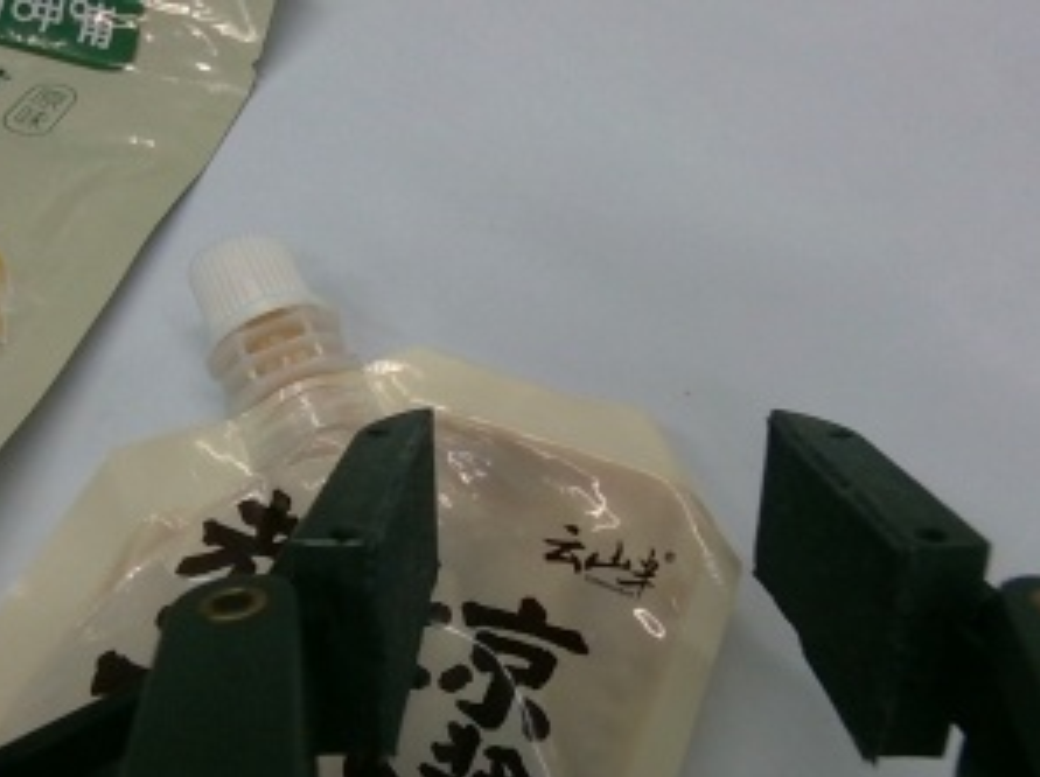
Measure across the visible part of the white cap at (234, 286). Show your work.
Actual span ≈ 1.8 cm
Edges: (198, 301), (292, 264)
Apparent span = sqrt((292 - 198)^2 + (301 - 264)^2) = 101 px
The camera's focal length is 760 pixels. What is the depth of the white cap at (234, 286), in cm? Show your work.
Depth = focal length * actual span / apparent span = 760 * 1.8 / 101 = 13.5 cm
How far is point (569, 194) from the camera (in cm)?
16.1
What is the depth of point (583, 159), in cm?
16.6
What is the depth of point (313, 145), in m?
0.162
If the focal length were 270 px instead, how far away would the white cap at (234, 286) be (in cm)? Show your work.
Depth = focal length * actual span / apparent span = 270 * 1.8 / 101 = 4.8 cm
